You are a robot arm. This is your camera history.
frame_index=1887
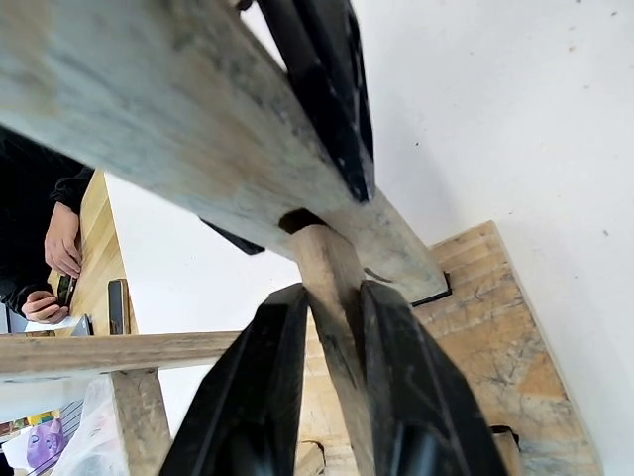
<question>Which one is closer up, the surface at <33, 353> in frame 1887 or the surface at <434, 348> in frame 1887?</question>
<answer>surface at <434, 348> in frame 1887</answer>
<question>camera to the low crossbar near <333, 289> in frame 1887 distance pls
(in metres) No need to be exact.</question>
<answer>0.09</answer>
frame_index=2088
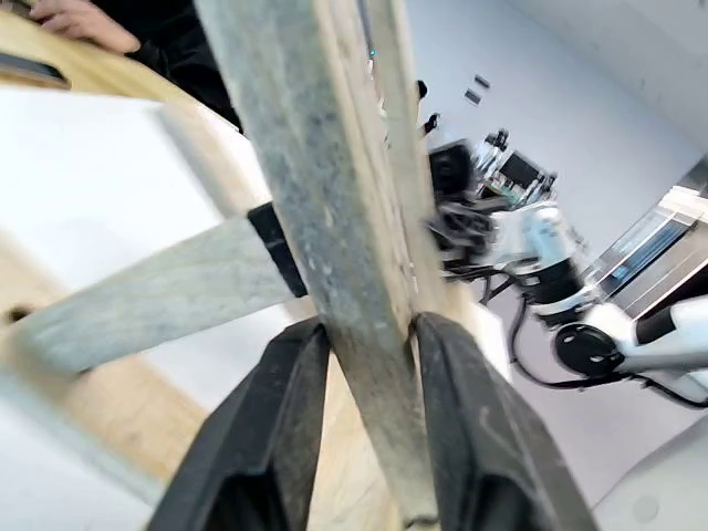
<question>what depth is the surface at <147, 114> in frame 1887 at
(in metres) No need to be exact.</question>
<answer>0.06</answer>
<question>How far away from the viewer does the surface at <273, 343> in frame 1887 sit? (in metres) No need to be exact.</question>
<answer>0.07</answer>
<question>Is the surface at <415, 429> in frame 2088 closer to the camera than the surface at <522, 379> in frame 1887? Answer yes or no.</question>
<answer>yes</answer>
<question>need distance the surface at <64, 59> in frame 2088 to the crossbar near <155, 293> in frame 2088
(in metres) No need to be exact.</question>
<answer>0.63</answer>
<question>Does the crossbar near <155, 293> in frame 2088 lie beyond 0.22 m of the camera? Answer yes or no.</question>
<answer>no</answer>
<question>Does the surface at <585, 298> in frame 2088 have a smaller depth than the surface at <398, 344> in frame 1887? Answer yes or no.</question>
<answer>no</answer>
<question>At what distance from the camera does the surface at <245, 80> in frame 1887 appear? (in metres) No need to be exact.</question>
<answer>0.06</answer>
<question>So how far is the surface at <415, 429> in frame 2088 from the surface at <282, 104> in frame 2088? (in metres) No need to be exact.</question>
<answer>0.09</answer>
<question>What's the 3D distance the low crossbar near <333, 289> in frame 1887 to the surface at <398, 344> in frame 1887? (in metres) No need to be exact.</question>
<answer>0.03</answer>
